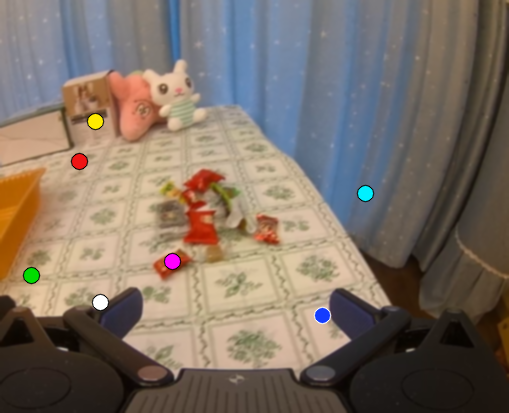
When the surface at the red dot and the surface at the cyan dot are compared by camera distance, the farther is the surface at the cyan dot.
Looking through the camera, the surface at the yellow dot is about 67 centimeters away.
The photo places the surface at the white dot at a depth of 30 centimeters.
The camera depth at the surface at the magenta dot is 34 centimeters.
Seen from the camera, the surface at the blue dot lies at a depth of 30 centimeters.
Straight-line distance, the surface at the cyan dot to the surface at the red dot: 112 centimeters.
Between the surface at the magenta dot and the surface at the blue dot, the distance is 19 centimeters.
